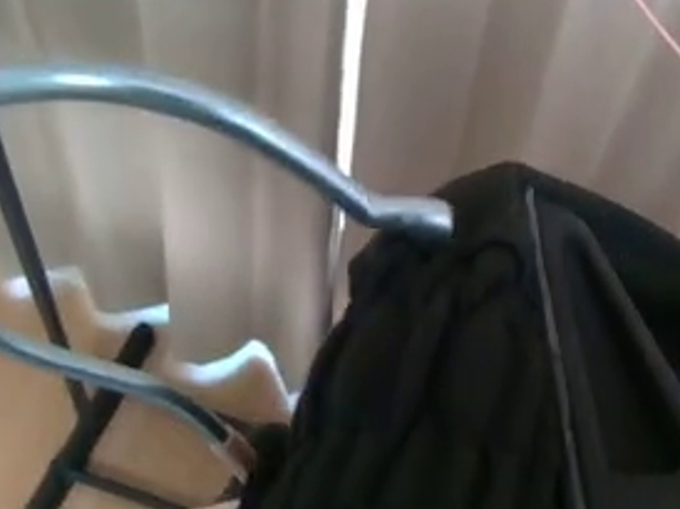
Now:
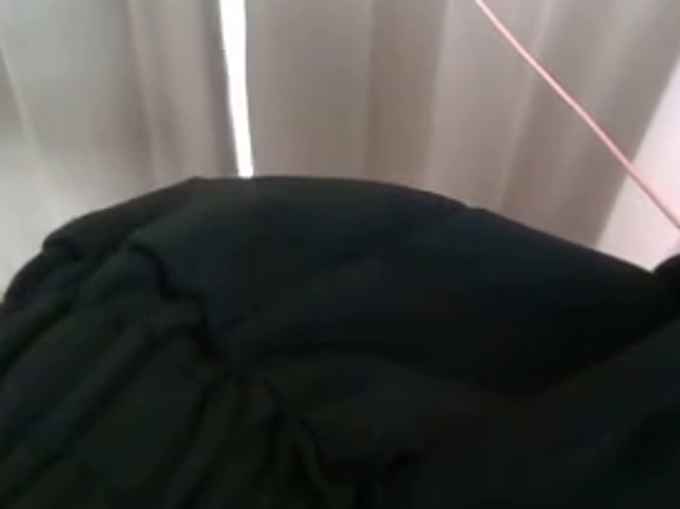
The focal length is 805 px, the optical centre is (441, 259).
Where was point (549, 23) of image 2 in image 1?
[668, 3]
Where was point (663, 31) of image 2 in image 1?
out of view
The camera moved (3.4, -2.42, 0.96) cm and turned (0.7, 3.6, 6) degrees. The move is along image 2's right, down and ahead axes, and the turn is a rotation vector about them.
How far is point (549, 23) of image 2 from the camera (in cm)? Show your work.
Same point in image 1: (668, 3)
Lens distortion: small
Without the rotation = (668, 3) rotated by (-0.7, -3.6, -6) degrees = (587, -2)
Shift in x = 587 − 549 = 38 px
Pixels from centre = 587 − 441 = 146 px
Depth = (focal length × move right − pixels from centre × move ahead) / shift = (805 × 3.4 − 146 × 0.96) / 38 = (2737 − 140.16) / 38 = 2596.84 / 38 = 68.3 cm
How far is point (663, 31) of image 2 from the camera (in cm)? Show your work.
Same point in image 1: out of view, so can't triangulate
Estimated depth ≈ 65.5 cm
